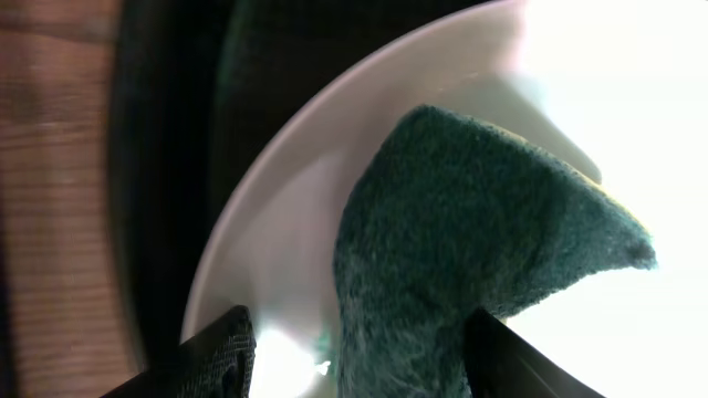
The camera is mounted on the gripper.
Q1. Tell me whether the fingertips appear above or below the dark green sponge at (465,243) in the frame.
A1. Below.

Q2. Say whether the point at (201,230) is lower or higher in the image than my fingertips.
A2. Higher.

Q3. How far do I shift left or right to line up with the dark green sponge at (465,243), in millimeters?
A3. Right 29 millimeters.

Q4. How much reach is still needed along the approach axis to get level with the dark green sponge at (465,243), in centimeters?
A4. 0.7 centimeters.

